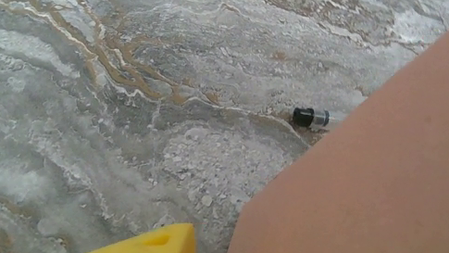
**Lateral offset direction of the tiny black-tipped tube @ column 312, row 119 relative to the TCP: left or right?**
Right

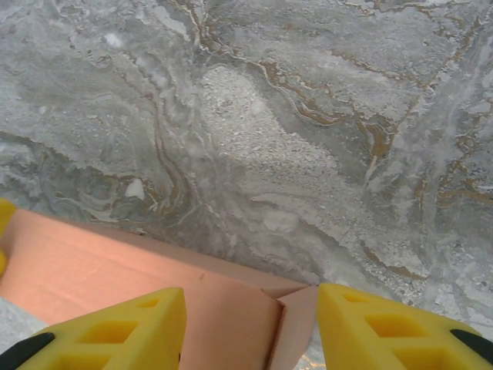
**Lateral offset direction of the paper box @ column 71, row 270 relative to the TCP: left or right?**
Left

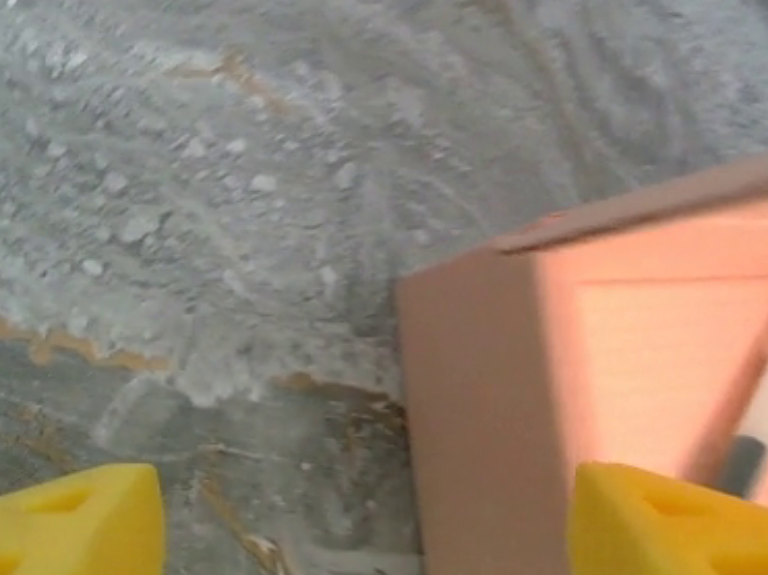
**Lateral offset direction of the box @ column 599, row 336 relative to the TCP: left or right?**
Right

